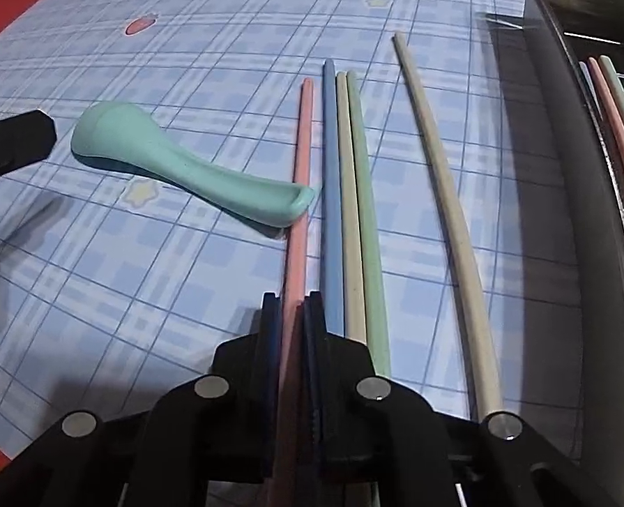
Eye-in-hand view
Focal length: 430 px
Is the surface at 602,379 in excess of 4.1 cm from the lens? yes
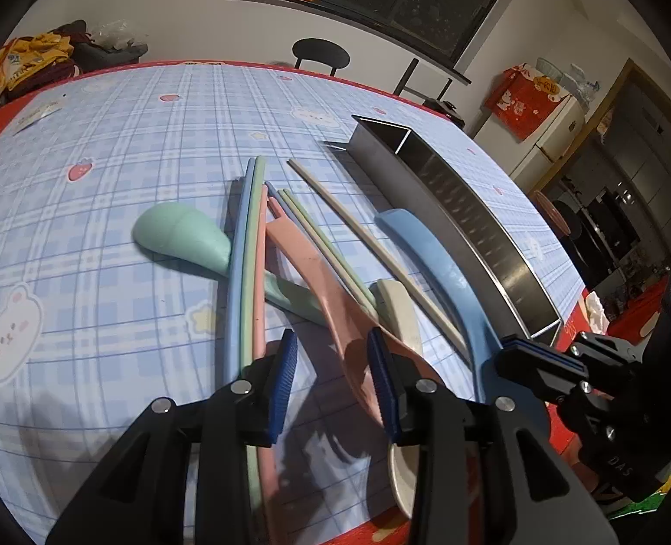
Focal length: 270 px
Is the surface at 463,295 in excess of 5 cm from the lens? yes
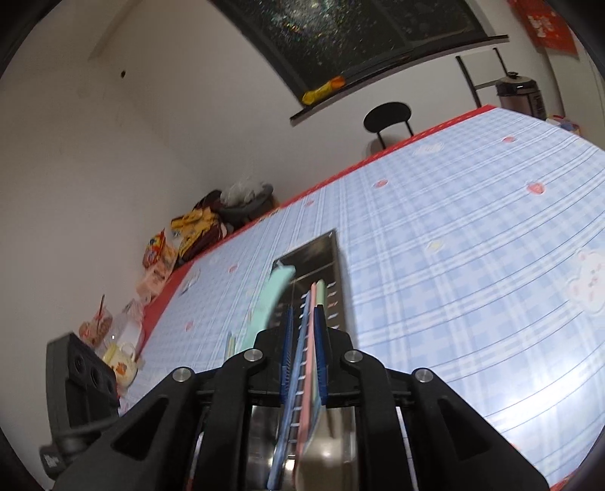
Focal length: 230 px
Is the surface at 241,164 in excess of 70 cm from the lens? yes
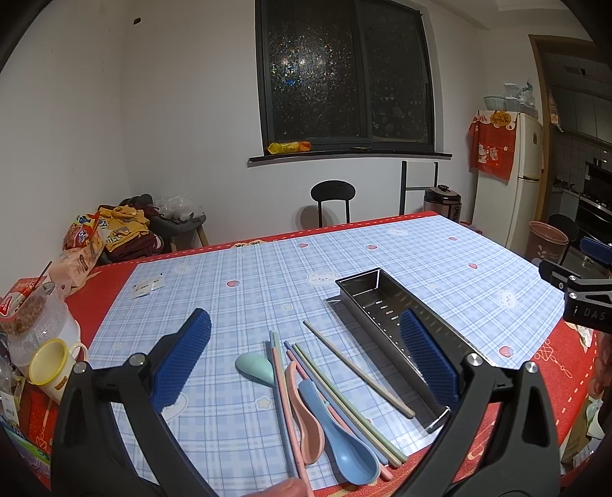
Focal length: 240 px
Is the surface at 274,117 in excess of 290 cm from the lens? no
